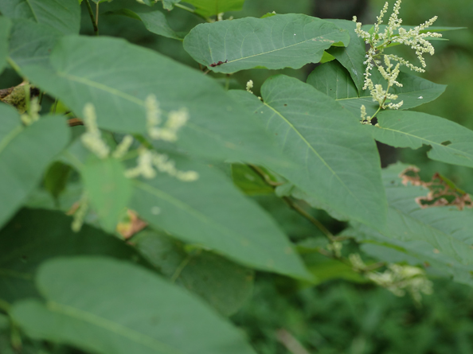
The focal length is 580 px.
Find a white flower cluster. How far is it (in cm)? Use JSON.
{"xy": [143, 152], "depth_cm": 28.3}
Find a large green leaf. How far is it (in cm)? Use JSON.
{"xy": [139, 79], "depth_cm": 30.3}
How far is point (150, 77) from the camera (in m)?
0.30
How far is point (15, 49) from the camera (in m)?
0.33
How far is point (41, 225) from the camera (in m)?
0.31
